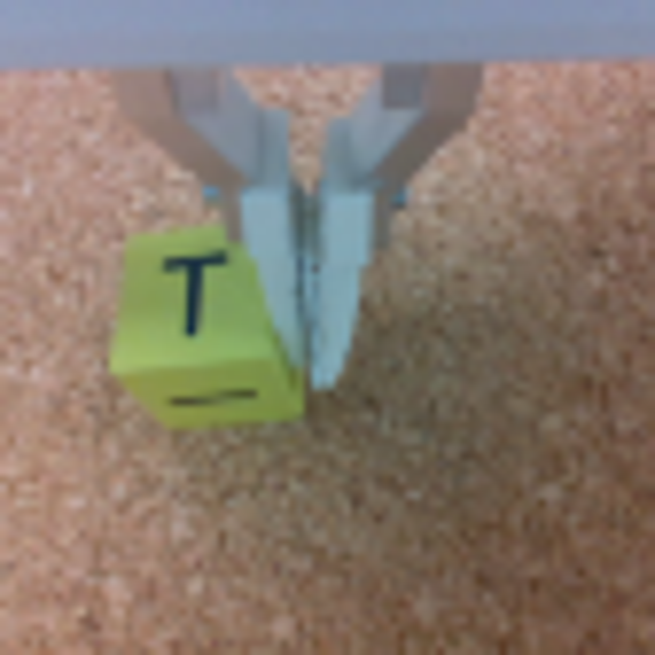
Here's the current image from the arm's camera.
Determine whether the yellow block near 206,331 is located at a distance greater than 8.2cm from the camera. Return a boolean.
True
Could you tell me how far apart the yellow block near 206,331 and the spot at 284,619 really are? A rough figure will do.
6cm.
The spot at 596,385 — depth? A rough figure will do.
19cm.
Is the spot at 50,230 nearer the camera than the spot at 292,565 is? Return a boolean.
False
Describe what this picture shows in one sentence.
A gripper with its jaws nearly closed is beside a yellow-green cube marked with a black letter T, above a speckled brown cork-like surface.
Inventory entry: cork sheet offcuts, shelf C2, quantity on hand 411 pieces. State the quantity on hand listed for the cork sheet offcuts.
The quantity on hand is 411 pieces.
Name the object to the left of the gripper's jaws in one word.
Cube
